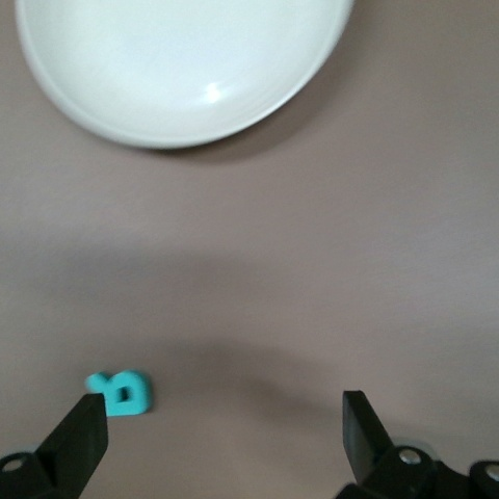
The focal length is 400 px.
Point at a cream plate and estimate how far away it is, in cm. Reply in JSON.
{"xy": [182, 62], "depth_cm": 25.0}
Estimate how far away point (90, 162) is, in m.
0.26
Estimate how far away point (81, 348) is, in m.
0.25
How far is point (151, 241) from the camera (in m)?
0.25
